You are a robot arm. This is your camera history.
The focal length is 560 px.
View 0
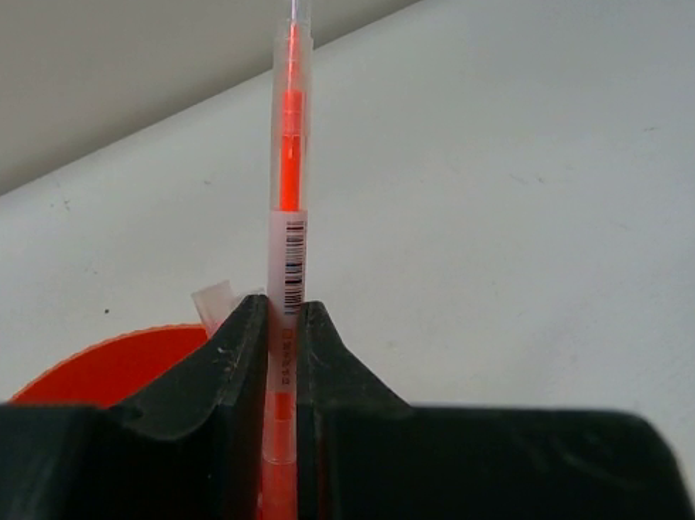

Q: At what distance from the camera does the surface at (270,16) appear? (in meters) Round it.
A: 0.44
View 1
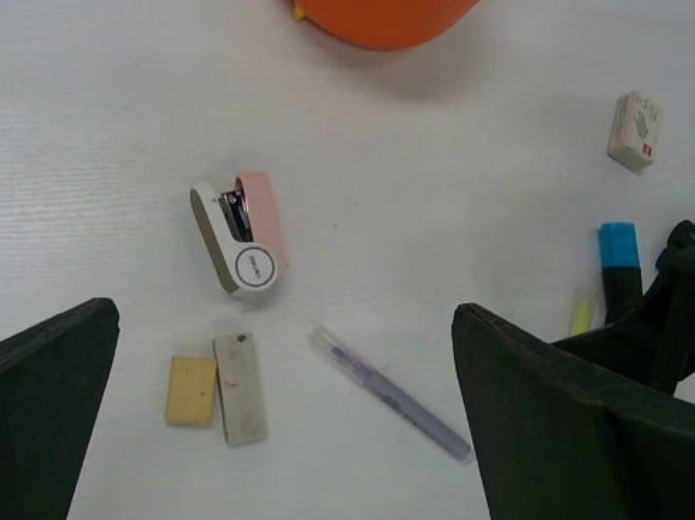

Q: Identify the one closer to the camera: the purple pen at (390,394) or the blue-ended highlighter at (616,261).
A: purple pen
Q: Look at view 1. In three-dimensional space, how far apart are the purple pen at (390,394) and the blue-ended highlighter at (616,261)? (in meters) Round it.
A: 0.20
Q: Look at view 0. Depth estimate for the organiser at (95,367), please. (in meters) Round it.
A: 0.19
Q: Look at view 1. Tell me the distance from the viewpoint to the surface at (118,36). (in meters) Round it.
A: 0.30
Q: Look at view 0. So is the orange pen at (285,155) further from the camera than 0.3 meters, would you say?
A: No
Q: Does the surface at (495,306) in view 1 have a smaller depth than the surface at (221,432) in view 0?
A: No
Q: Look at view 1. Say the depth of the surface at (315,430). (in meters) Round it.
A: 0.30
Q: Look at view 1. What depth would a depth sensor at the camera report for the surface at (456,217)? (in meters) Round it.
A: 0.37
